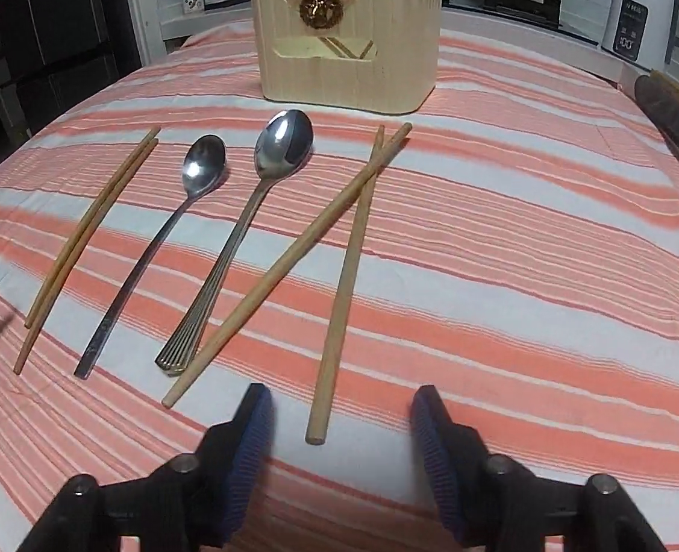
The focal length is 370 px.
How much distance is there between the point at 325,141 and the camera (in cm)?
26.6

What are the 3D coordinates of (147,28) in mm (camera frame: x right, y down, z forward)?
(-477, -627, 681)

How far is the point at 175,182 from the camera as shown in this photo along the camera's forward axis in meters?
0.245

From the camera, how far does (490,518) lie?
0.198 ft

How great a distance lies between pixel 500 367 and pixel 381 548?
0.085 meters

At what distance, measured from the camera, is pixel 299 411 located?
131 millimetres

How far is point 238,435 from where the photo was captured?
89 mm

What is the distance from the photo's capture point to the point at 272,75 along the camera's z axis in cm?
31.6

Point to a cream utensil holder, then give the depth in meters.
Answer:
(350, 46), 0.268 meters

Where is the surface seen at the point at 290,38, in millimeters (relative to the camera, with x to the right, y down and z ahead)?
(-43, -213, 280)

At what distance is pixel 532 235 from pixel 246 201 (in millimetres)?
171

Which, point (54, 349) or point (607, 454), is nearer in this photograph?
point (607, 454)

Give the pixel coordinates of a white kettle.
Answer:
(649, 7)

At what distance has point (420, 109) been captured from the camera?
1.019ft

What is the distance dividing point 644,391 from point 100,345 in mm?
259

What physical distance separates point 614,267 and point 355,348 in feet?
0.523

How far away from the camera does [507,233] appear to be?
0.194m

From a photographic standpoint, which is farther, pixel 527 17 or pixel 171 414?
pixel 527 17

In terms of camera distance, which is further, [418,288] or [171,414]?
[418,288]
